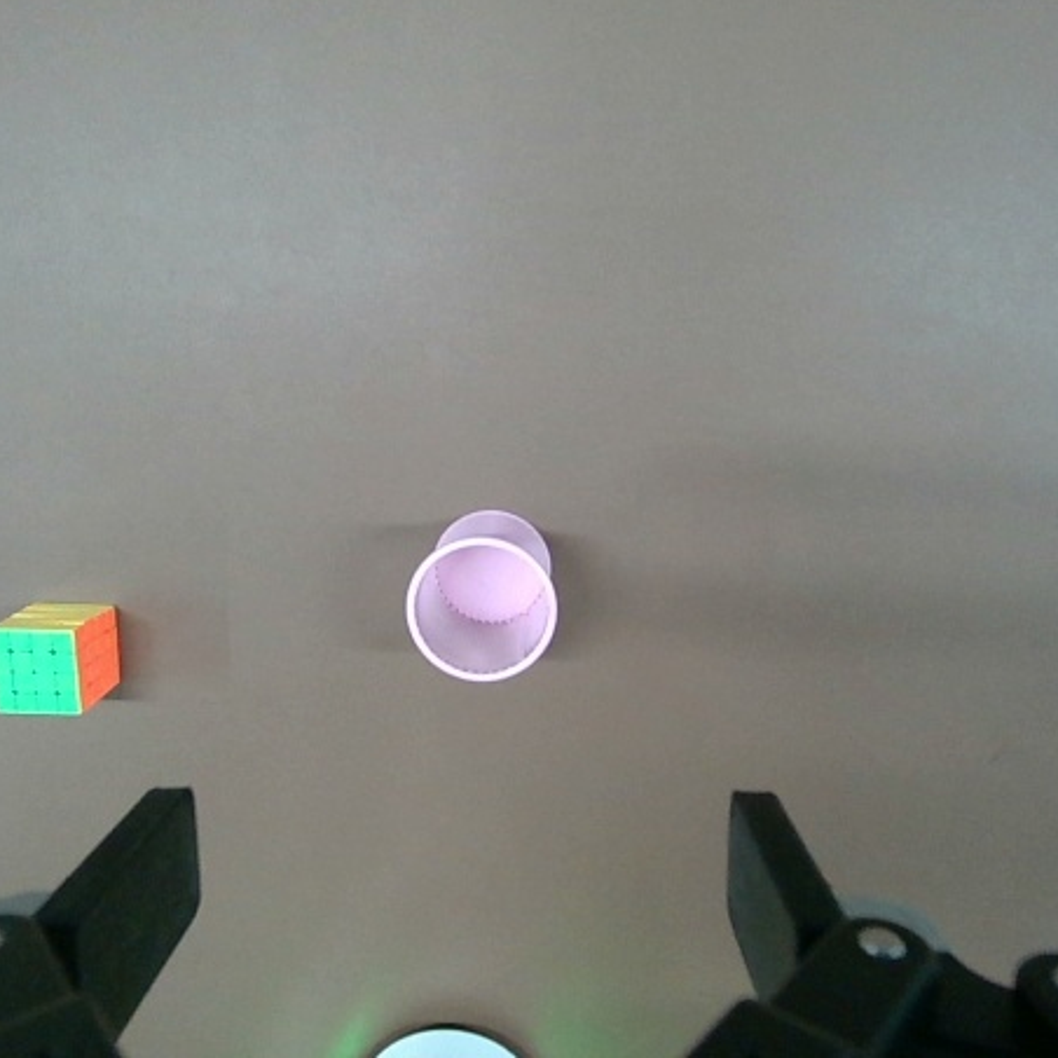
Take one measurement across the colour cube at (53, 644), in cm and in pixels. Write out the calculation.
True span: about 7.7 cm
Edge pixels: (53, 605), (53, 712)
Apparent span = 712 - 605 = 107 px
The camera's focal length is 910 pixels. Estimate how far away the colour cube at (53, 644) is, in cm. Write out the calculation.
Distance from the camera = focal length * true span / apparent span = 910 * 7.7 / 107 = 65.5 cm
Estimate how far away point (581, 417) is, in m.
0.622
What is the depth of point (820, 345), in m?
0.607
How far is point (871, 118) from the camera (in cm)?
58.0
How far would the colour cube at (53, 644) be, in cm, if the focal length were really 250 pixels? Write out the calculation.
Distance from the camera = focal length * true span / apparent span = 250 * 7.7 / 107 = 18.0 cm
